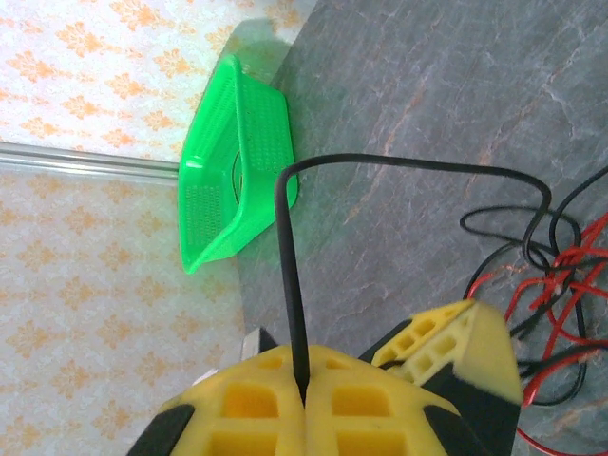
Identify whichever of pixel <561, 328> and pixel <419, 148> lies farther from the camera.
Pixel <419, 148>

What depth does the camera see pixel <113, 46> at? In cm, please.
53.0 centimetres

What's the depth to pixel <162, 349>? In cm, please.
68.4 centimetres

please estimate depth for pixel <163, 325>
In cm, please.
70.1 centimetres

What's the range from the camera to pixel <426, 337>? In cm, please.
17.5 centimetres

